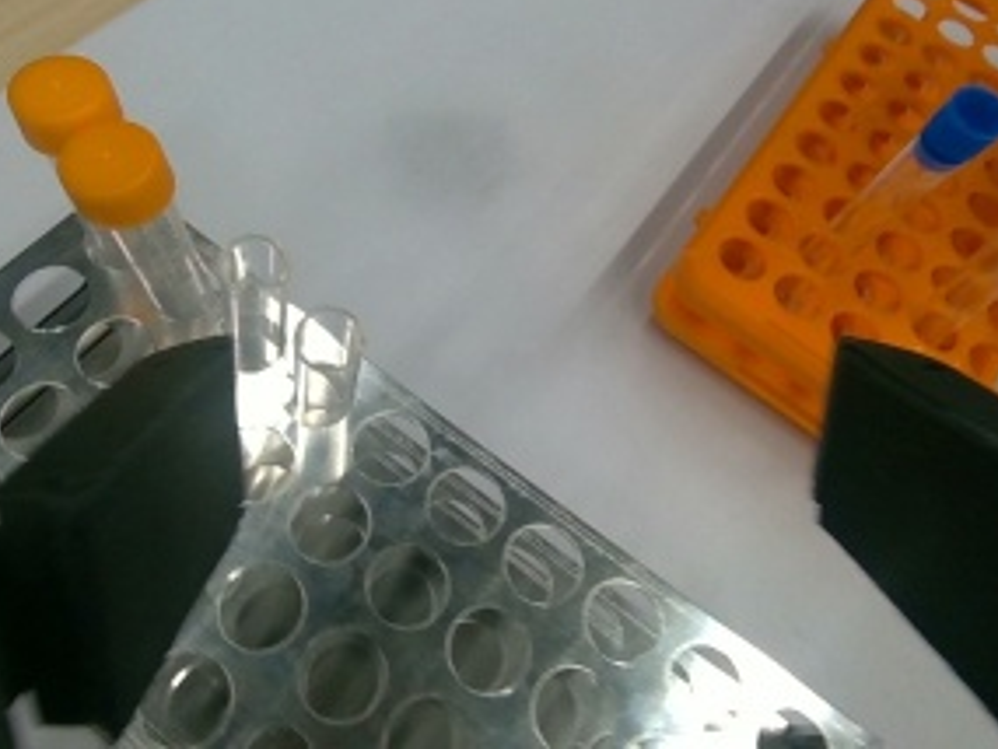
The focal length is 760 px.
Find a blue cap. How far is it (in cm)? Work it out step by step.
Location: (971, 124)
Endpoints: (941, 109), (980, 148)
Size in pixels = sqrt((980 - 941)**2 + (148 - 109)**2) = 55 px
Real size ~ 1.4 cm
Depth = focal length * real size / size in pixels = 760 * 1.4 / 55 = 19.3 cm
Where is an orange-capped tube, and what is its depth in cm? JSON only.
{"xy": [113, 169], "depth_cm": 15.2}
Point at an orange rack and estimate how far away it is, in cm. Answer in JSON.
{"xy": [758, 309], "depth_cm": 25.3}
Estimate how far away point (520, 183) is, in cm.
32.5
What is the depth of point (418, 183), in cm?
31.7
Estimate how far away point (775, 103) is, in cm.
36.8
